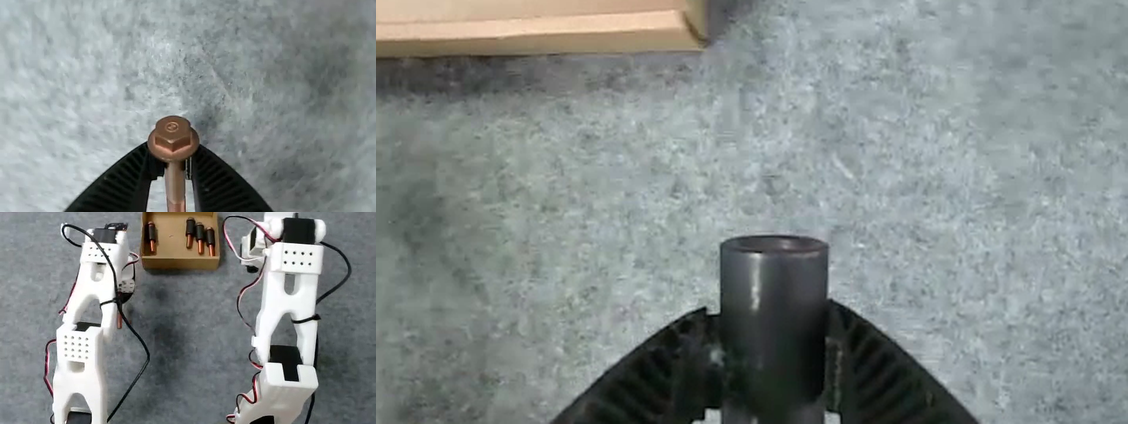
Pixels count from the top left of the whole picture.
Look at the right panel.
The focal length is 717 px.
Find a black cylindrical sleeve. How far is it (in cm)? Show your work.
Position in the image: (773, 313)
Edge pixels: (716, 346), (825, 346)
Size in pixels = 825 - 716 = 109 px
Actual size ~ 1.9 cm
Distance from the camera = focal length * actual size / size in pixels = 717 * 1.9 / 109 = 12.5 cm
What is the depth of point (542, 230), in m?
0.264
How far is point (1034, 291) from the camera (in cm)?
25.9
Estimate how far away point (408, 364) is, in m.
0.272
